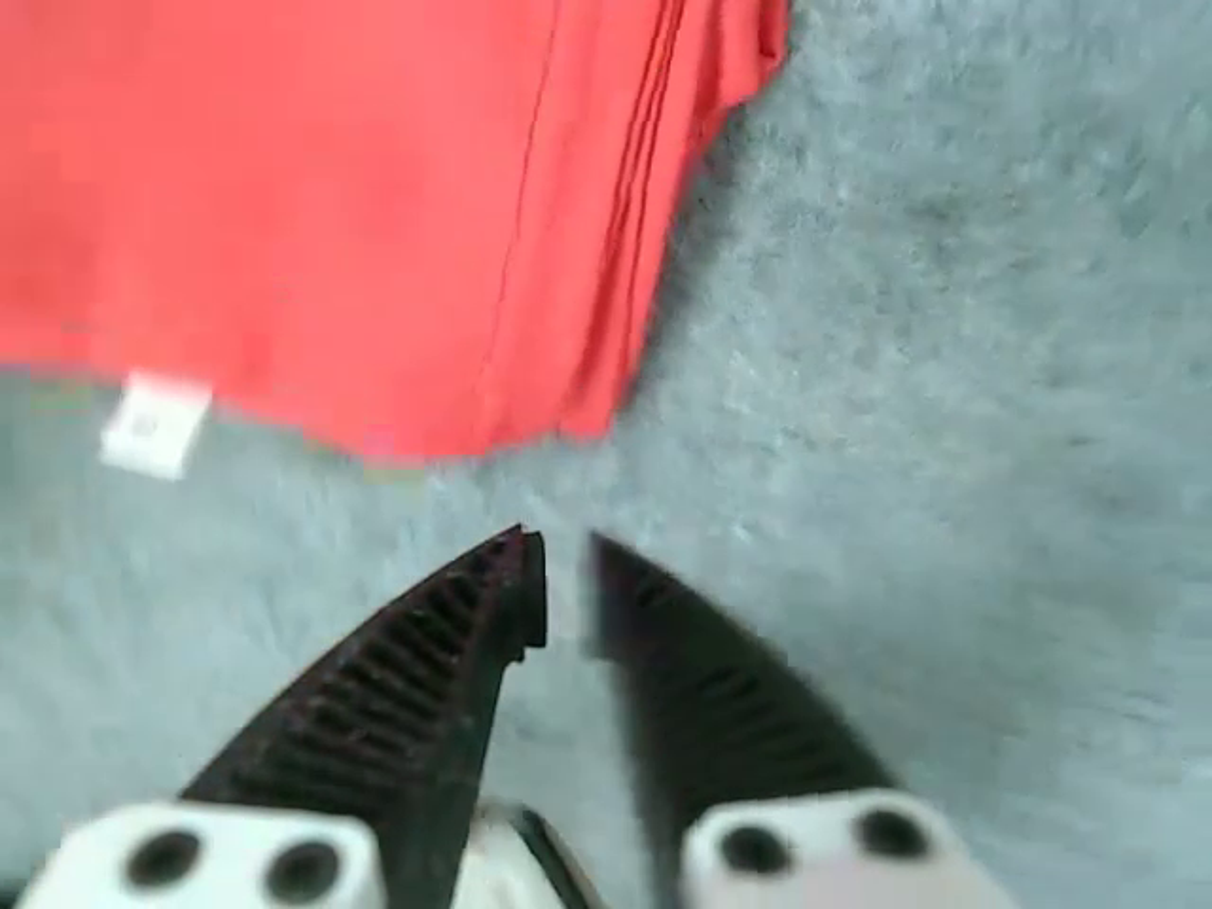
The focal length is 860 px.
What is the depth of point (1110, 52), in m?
0.171
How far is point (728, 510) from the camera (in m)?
0.205
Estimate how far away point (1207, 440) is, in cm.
19.9
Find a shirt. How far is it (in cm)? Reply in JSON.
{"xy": [362, 211], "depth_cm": 18.3}
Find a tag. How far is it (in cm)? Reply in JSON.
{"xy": [154, 427], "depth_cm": 20.3}
